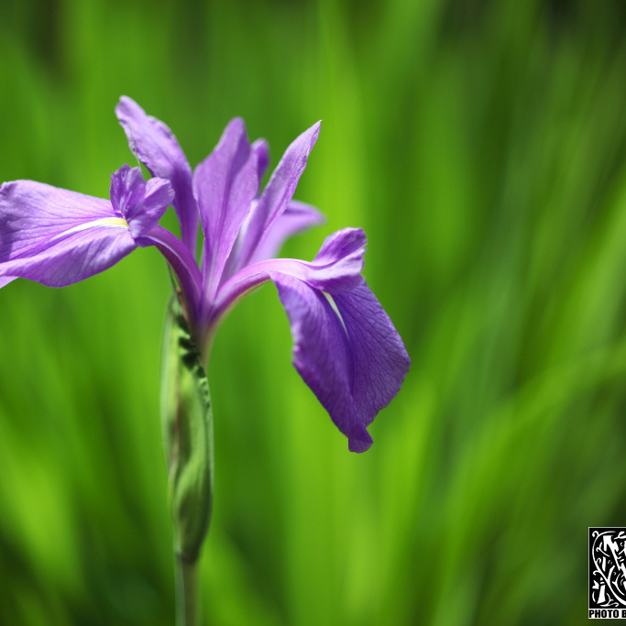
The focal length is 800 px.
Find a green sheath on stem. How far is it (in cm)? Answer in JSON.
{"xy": [185, 435], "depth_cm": 20.6}
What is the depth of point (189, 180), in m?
0.217
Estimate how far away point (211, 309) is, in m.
0.216
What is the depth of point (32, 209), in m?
0.192
